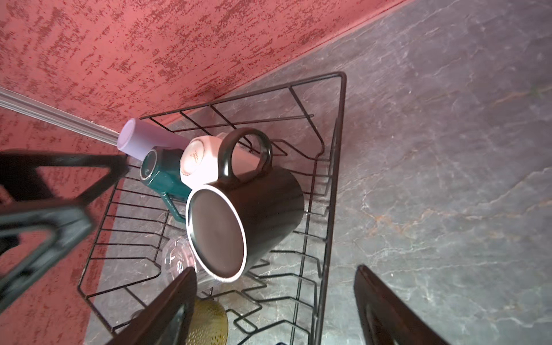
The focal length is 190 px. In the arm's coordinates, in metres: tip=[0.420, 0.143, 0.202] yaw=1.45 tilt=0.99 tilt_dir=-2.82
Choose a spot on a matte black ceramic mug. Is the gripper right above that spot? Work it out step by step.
Matte black ceramic mug: pixel (244, 211)
Going straight down, the gripper lands at: (322, 268)
Offset right in the image ~ -0.041 m
Offset up in the image ~ 0.039 m
Image right, in the arm's axes = (cos(yaw), sin(yaw)) = (cos(1.45), sin(1.45)) = (0.121, 0.993)
Image up, in the arm's axes = (-sin(yaw), cos(yaw)) = (-0.993, 0.121)
Move = offset right * image right + offset up * image up = -0.041 * (0.121, 0.993) + 0.039 * (-0.993, 0.121) = (-0.044, -0.036) m
Goal = tip + move = (0.420, 0.143) + (-0.044, -0.036) = (0.376, 0.107) m
Distance to move = sqrt((-0.044)**2 + (-0.036)**2) = 0.057 m
Lined up (within 0.02 m)? 0.057 >= 0.02, so no
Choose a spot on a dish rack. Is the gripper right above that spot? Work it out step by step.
Dish rack: pixel (274, 302)
Going straight down, the gripper lands at: (322, 268)
Offset right in the image ~ -0.115 m
Offset up in the image ~ -0.050 m
Image right, in the arm's axes = (cos(yaw), sin(yaw)) = (cos(1.45), sin(1.45)) = (0.121, 0.993)
Image up, in the arm's axes = (-sin(yaw), cos(yaw)) = (-0.993, 0.121)
Move = offset right * image right + offset up * image up = -0.115 * (0.121, 0.993) + (-0.050) * (-0.993, 0.121) = (0.036, -0.120) m
Goal = tip + move = (0.420, 0.143) + (0.036, -0.120) = (0.456, 0.023) m
Distance to move = sqrt(0.036**2 + (-0.120)**2) = 0.125 m
Lined up (within 0.02 m)? 0.125 >= 0.02, so no
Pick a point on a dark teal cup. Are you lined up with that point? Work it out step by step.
Dark teal cup: pixel (159, 170)
Going straight down, the gripper lands at: (322, 268)
Offset right in the image ~ -0.219 m
Offset up in the image ~ 0.116 m
Image right, in the arm's axes = (cos(yaw), sin(yaw)) = (cos(1.45), sin(1.45)) = (0.121, 0.993)
Image up, in the arm's axes = (-sin(yaw), cos(yaw)) = (-0.993, 0.121)
Move = offset right * image right + offset up * image up = -0.219 * (0.121, 0.993) + 0.116 * (-0.993, 0.121) = (-0.142, -0.203) m
Goal = tip + move = (0.420, 0.143) + (-0.142, -0.203) = (0.278, -0.060) m
Distance to move = sqrt((-0.142)**2 + (-0.203)**2) = 0.248 m
Lined up (within 0.02 m)? 0.248 >= 0.02, so no
